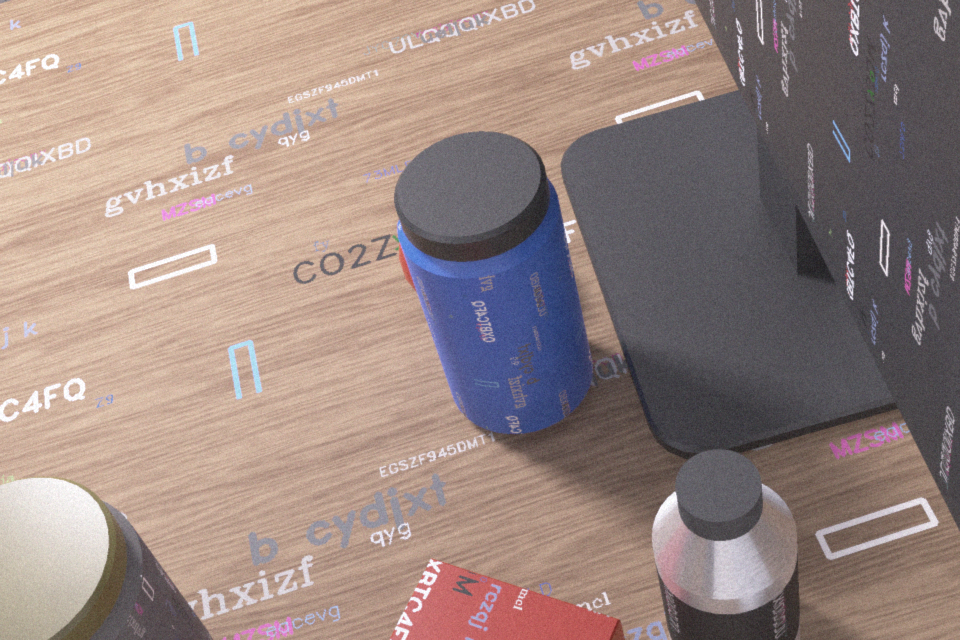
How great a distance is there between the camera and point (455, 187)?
1.909 ft

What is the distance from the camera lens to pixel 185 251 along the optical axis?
787mm

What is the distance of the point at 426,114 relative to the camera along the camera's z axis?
82.1 cm

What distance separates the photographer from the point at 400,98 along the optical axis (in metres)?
0.834

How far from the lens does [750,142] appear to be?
74.5 centimetres

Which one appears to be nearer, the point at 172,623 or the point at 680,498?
the point at 680,498

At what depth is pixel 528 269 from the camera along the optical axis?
0.581 metres

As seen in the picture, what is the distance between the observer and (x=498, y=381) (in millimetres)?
630

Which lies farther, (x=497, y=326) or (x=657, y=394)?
(x=657, y=394)

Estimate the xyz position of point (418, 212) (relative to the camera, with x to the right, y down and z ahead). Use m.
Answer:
(-0.025, -0.043, 0.577)

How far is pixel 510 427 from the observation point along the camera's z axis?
2.156 ft

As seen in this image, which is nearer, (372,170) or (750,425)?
(750,425)

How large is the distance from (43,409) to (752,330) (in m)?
0.361

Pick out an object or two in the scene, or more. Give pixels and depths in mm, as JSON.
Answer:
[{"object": "jar", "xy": [495, 280], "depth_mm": 578}]

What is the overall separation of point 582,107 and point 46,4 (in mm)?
398

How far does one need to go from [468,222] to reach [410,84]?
0.293m

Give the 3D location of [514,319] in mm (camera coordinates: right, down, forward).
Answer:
(14, 0, 598)

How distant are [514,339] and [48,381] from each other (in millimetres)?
278
